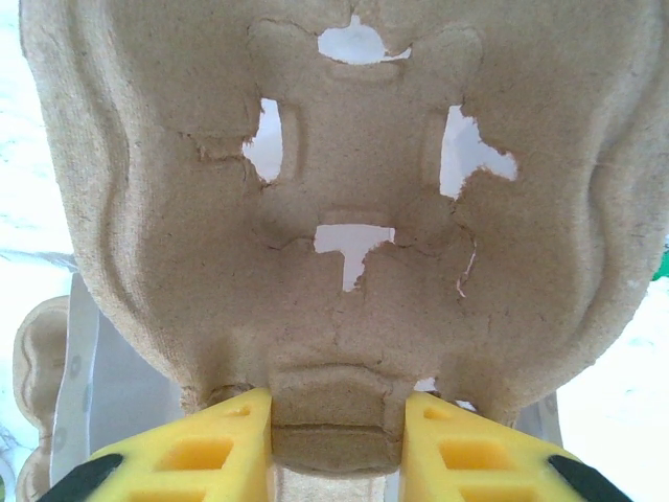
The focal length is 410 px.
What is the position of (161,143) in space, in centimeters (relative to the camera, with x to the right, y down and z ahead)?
(-3.1, -2.0, 7.3)

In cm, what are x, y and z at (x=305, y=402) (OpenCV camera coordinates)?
(-0.6, 3.0, 8.5)

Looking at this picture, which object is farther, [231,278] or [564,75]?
[231,278]

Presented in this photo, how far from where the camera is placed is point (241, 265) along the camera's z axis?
95 mm

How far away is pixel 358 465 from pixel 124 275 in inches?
2.38

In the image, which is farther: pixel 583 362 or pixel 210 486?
pixel 583 362

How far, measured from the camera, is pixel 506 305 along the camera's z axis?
0.286 feet

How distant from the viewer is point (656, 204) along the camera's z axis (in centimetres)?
6.7

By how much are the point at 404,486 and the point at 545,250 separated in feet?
0.169

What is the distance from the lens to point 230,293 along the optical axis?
9.2 centimetres

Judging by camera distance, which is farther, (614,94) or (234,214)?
(234,214)

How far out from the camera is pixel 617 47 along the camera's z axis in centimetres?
6.0

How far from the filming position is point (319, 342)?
3.43 inches

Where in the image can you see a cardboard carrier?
[355,157]

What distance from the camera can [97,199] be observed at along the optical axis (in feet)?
0.230

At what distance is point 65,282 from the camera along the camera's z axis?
1.224 feet

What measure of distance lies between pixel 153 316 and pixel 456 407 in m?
0.063

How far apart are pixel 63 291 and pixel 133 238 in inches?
14.43
